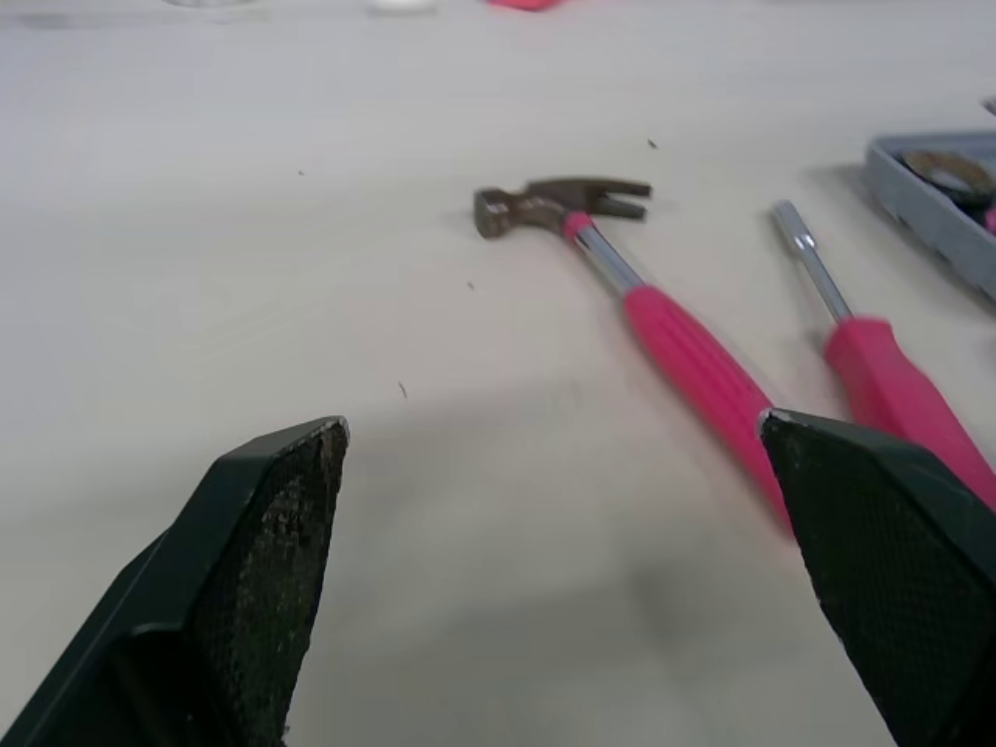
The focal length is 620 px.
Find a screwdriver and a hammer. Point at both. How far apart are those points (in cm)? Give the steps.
Screwdriver: pixel (894, 397), depth ≈ 17.2 cm
Hammer: pixel (690, 357), depth ≈ 18.6 cm
Offset in the image plane ≈ 5.4 cm
Depth offset = 18.6 - 17.2 = 1.4 cm
Total distance = √(offset in the image plane² + depth offset²) = √(5.4² + 1.4²) = 5.6 cm
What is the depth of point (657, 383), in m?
0.190
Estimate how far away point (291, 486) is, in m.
0.079
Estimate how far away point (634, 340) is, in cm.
20.4
